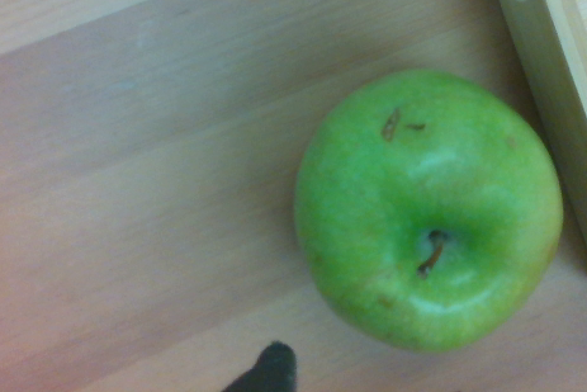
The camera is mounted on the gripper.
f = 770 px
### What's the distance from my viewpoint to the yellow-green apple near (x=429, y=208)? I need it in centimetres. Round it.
~18 centimetres

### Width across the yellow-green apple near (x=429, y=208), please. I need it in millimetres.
~65 millimetres

